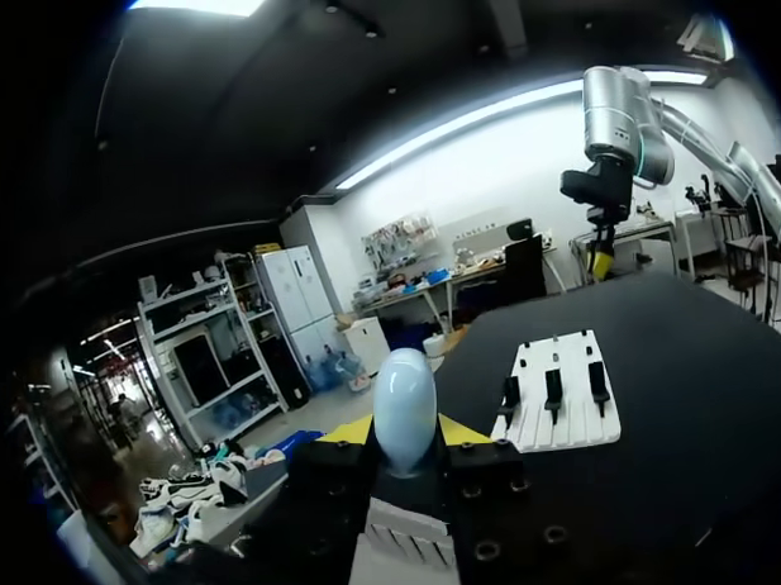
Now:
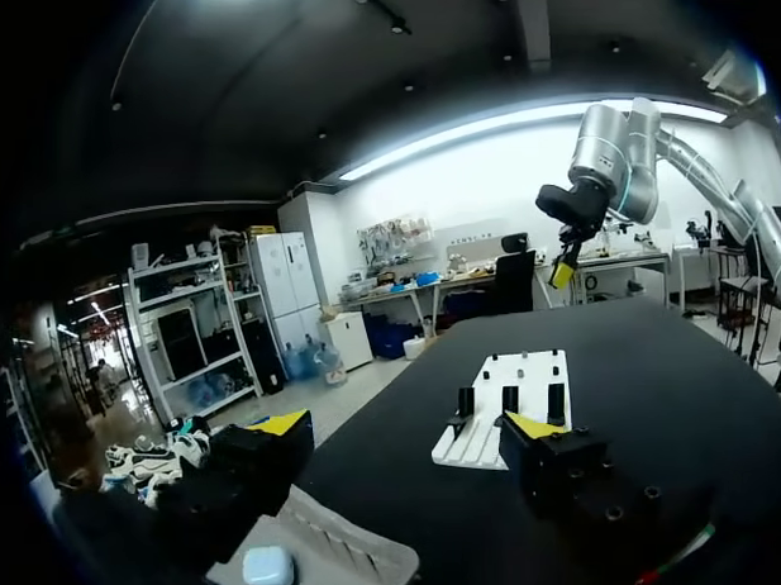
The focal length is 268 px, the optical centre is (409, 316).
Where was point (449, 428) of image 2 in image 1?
[500, 418]
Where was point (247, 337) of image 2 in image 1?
[266, 355]
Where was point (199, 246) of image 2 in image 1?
[206, 272]
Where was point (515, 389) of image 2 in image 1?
[557, 372]
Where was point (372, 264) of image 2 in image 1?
[381, 268]
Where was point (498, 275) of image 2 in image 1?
[508, 264]
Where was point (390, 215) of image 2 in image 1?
[392, 218]
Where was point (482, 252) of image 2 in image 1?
[489, 243]
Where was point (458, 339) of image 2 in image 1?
[486, 332]
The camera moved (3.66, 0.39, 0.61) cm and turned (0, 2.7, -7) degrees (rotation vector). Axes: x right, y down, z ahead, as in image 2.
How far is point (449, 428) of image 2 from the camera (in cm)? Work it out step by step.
In image 1: (500, 418)
Lens distortion: too large to triangulate
Estimated depth ≈ 32.3 cm
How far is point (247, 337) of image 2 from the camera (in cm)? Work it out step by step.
In image 1: (266, 355)
Lens distortion: too large to triangulate
Estimated depth ≈ 273.5 cm
